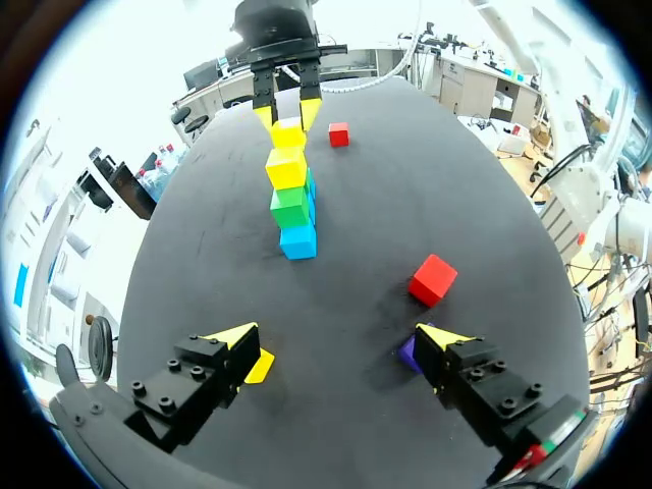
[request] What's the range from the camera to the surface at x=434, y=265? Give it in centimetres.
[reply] 16.9
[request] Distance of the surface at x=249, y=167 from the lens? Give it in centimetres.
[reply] 33.4
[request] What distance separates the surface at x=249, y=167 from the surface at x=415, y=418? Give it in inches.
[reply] 16.2
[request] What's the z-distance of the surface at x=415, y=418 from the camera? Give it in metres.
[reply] 0.129
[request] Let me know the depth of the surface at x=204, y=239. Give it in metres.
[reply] 0.259
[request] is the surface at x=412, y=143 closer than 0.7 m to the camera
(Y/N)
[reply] Y.
